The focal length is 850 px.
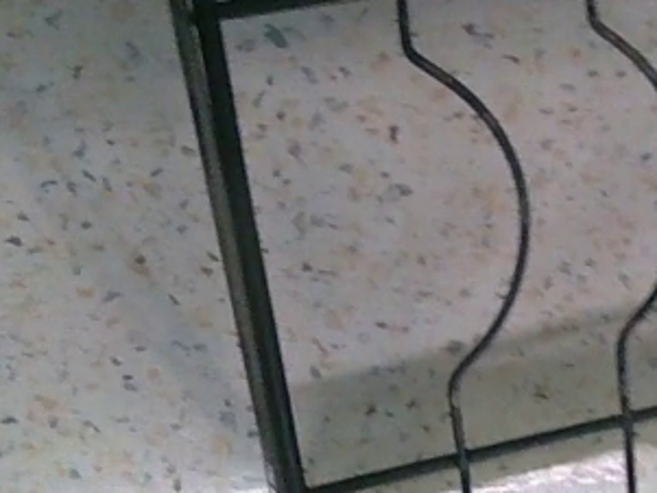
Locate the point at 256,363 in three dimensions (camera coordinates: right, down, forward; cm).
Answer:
(-1.5, 2.5, 18.1)

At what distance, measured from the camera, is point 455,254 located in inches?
7.15

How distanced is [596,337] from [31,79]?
0.420 feet

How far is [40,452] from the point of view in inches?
7.08

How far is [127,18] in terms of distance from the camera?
0.167m

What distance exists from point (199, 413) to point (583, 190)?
95 mm

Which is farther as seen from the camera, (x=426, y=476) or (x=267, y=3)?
(x=426, y=476)

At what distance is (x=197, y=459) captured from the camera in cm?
18.4

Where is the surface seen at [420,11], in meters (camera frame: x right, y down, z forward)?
(0.019, -0.046, 0.172)

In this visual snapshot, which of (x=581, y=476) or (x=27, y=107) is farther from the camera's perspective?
(x=581, y=476)

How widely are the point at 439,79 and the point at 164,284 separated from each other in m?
0.069

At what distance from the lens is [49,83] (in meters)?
0.167

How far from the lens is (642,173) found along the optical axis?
0.183 meters

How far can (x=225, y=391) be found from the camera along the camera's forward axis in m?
0.182

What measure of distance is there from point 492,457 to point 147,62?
112 mm

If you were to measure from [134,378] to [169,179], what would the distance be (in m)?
0.041

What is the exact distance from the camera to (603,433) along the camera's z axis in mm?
194

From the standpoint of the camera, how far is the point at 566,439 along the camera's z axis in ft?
0.633

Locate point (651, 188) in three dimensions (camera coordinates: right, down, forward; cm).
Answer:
(7.2, -1.3, 18.3)

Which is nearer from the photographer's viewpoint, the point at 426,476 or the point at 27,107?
the point at 27,107

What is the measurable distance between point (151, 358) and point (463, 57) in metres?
0.088
